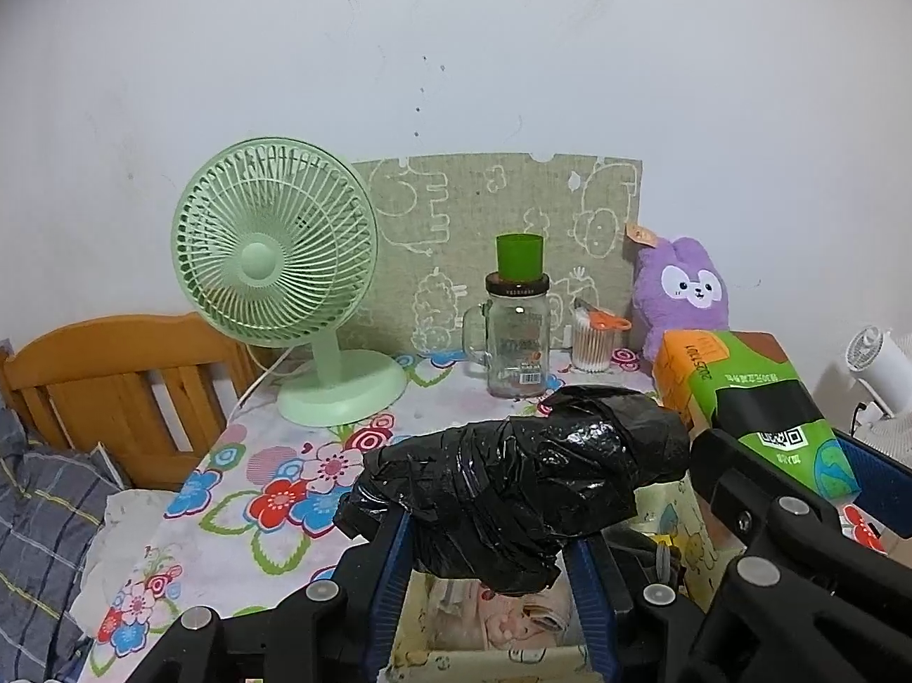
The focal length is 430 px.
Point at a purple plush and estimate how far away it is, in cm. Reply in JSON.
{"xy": [678, 289], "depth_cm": 49.7}
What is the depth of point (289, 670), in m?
0.05
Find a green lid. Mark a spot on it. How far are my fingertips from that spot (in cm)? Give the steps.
Where the fingertips would meet: pixel (485, 511), depth ≈ 13.1 cm
Green lid: pixel (518, 251), depth ≈ 43.9 cm
Ahead = object depth - fingertip depth = 43.9 - 13.1 = 30.8 cm
Right of the fingertips ≈ 3.4 cm
Down from the fingertips ≈ -19.1 cm
Straight-line distance = √(ahead² + right² + down²) = √(30.8² + 3.4² + (-19.1)²) = 36.4 cm
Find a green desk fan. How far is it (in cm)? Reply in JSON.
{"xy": [272, 225], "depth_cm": 32.0}
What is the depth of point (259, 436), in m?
0.46
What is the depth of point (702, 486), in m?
0.10
